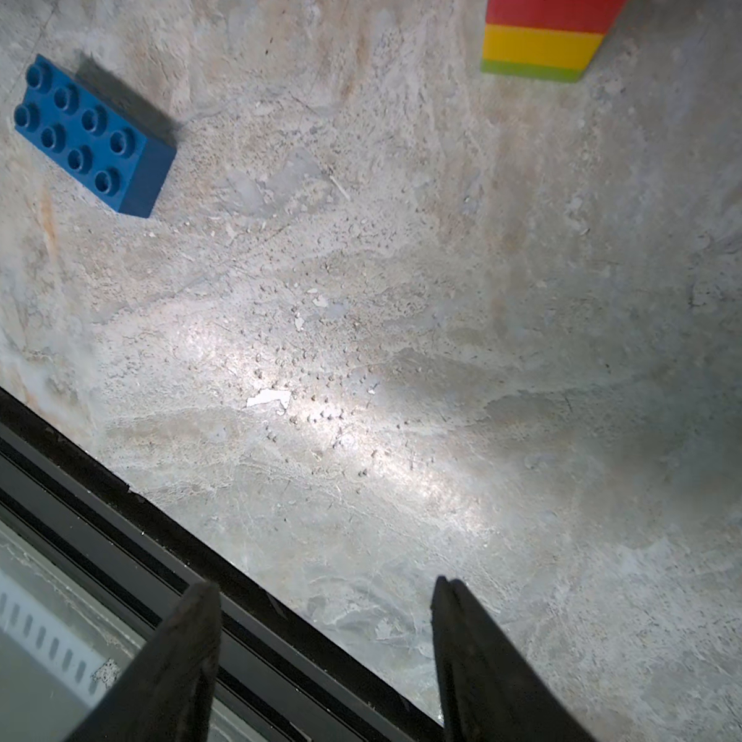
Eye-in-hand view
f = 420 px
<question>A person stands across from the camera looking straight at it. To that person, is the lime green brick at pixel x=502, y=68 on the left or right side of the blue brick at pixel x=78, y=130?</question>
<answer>left</answer>
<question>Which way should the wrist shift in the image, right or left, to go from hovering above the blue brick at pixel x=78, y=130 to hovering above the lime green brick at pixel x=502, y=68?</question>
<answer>right</answer>
